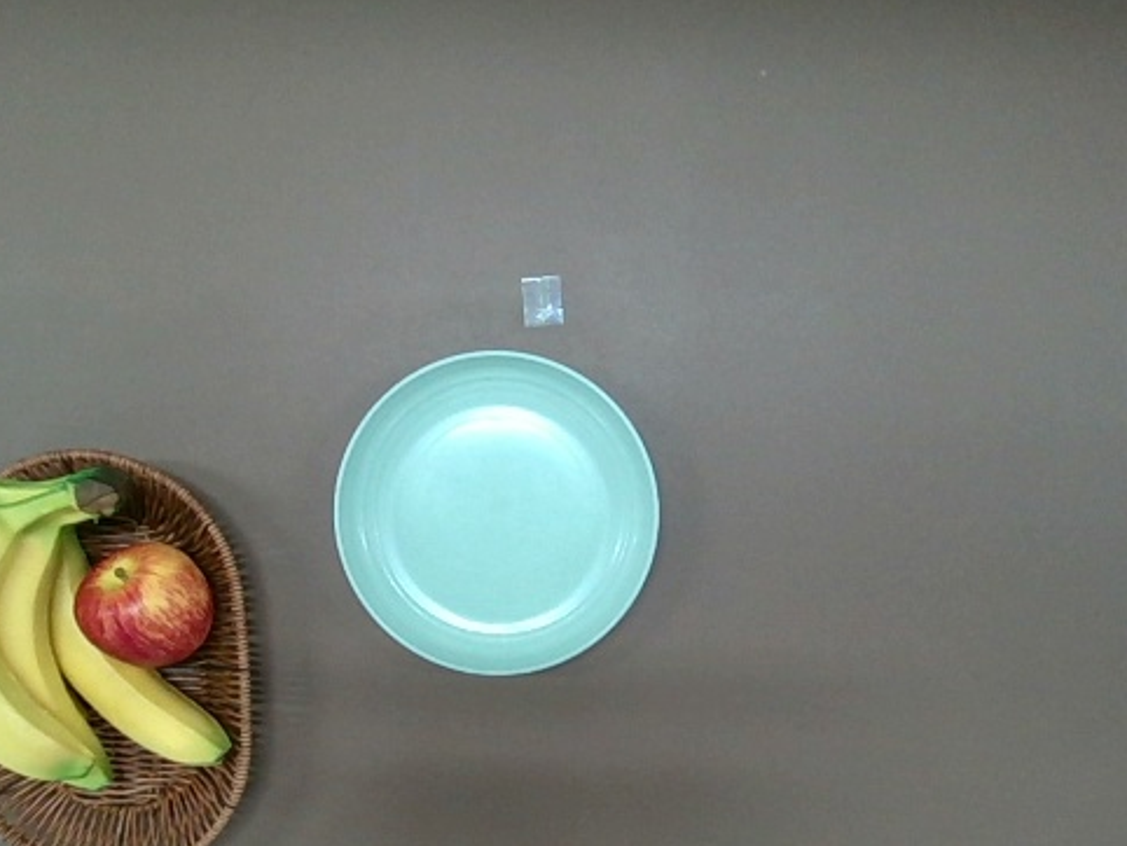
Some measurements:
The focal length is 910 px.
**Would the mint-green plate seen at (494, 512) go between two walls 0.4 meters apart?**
yes

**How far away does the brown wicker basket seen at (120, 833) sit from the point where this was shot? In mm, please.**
approximately 598 millimeters

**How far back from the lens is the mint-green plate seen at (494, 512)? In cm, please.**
approximately 56.8 centimeters

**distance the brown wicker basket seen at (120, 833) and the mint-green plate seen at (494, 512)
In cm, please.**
approximately 32.7 centimeters

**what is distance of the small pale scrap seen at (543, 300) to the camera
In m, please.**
approximately 0.559 meters

